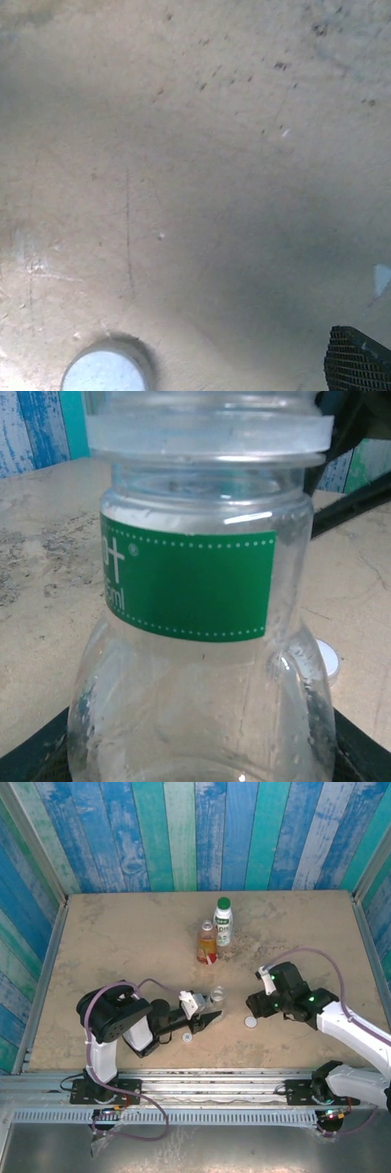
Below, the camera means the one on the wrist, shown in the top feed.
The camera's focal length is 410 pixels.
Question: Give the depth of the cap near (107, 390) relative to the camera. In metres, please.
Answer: 0.169 meters

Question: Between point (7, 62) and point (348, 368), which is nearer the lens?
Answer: point (348, 368)

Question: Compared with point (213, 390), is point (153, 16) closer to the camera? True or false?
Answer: false

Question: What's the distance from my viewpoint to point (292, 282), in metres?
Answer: 0.184 meters

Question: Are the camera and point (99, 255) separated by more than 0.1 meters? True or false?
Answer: true

